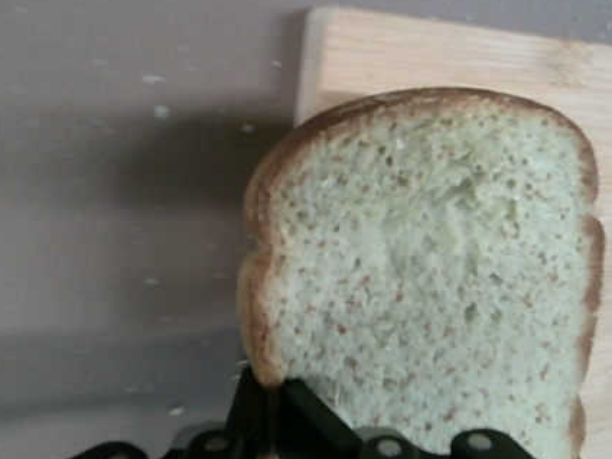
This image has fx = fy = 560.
- distance from camera to the surface at column 215, row 169 (m): 0.182
- the surface at column 185, row 218 z-depth (m): 0.184
- estimated depth of the surface at column 430, row 18 (m): 0.189
- more distant: the surface at column 606, row 439 or the surface at column 261, row 185: surface at column 606, row 439
- the surface at column 384, row 332 depth from viewpoint (m): 0.151
- the surface at column 80, row 225 distance to camera (m): 0.173
- spatial distance the surface at column 261, row 185 to the surface at column 185, row 218 (m): 0.058
- straight-line distance the surface at column 80, row 225 to the surface at column 606, row 439 (m): 0.283
